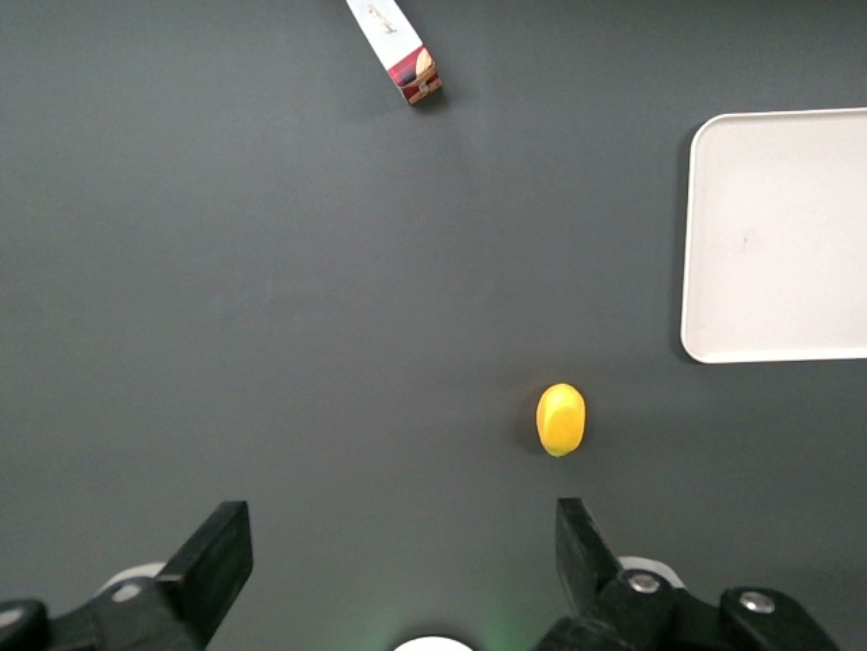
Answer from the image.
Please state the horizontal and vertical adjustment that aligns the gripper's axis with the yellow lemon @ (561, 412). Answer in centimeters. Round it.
15 centimeters right; 10 centimeters down
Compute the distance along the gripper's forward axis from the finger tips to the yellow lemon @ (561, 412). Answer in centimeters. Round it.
about 39 centimeters
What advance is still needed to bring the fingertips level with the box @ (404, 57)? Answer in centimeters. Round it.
about 31 centimeters
